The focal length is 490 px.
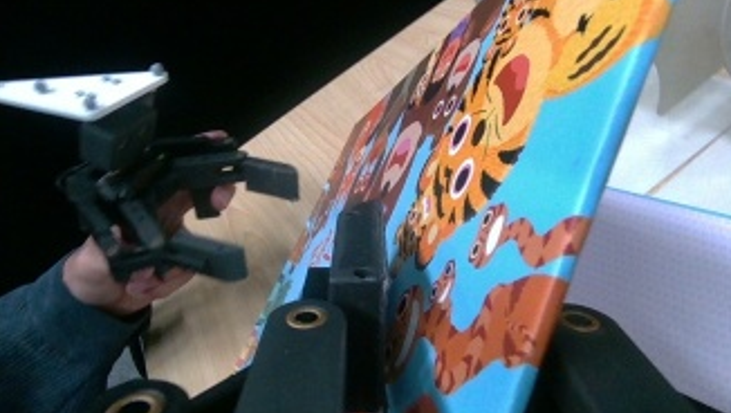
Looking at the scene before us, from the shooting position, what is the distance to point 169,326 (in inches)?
16.24

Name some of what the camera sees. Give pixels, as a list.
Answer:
- white inner page [709,290]

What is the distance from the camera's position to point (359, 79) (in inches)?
22.44

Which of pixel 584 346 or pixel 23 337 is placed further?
pixel 23 337

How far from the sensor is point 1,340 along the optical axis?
33.1cm

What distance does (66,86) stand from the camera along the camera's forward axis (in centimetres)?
26.7

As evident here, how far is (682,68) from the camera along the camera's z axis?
302 mm

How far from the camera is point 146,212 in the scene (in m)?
0.279

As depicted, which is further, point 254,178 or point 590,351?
point 254,178

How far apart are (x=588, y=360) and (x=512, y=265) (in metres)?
0.017

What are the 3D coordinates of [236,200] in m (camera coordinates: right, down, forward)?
(-0.133, -0.006, 0.504)

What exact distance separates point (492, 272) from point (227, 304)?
1.182ft

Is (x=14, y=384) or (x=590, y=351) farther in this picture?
(x=14, y=384)

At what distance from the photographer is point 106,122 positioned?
26.8 centimetres

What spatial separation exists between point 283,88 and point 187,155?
600 millimetres

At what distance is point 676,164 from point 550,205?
300 mm

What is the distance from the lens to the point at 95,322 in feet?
1.127

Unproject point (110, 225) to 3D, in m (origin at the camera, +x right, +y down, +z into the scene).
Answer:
(-0.146, 0.011, 0.278)
